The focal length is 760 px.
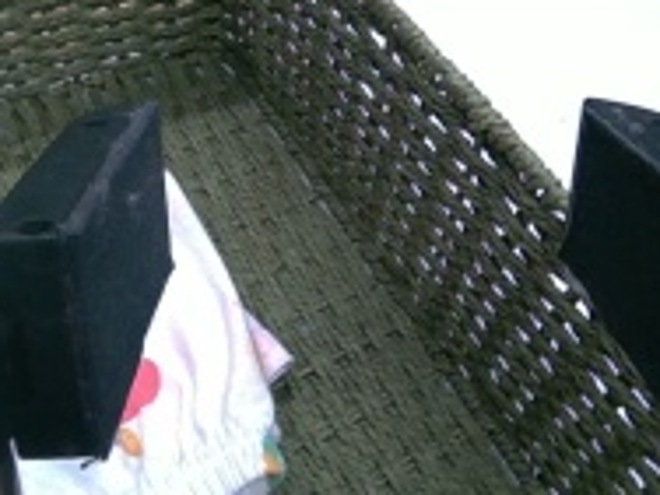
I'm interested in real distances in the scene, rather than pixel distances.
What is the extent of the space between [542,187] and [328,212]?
0.468 feet

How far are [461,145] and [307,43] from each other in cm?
10.1

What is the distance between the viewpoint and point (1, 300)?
7.8 centimetres

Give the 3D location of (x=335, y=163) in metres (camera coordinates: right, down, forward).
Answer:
(0.002, -0.036, 0.323)

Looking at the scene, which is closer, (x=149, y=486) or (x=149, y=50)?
(x=149, y=486)

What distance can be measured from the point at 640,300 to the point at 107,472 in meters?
0.190

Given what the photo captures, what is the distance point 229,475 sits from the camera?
0.778 feet

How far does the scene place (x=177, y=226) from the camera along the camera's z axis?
0.292 meters

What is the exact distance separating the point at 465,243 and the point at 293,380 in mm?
86

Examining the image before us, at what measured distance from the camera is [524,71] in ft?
1.374

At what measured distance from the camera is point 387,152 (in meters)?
0.277

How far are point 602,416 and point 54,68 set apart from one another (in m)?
0.277

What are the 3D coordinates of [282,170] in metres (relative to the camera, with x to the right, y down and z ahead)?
(-0.022, -0.036, 0.351)

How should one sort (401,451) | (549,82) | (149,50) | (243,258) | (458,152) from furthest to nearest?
(549,82)
(149,50)
(243,258)
(401,451)
(458,152)

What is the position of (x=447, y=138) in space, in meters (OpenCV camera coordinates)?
(0.037, -0.035, 0.240)

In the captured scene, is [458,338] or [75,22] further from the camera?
[75,22]

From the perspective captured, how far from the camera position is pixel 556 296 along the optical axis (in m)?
0.219

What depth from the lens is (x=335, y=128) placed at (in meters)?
0.312

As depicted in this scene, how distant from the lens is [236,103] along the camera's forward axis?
373 mm

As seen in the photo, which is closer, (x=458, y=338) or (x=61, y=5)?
(x=458, y=338)

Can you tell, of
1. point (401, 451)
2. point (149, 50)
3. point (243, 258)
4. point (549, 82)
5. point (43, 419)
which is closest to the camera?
point (43, 419)

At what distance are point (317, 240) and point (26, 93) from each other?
6.13 inches

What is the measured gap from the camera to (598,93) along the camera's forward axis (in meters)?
0.416
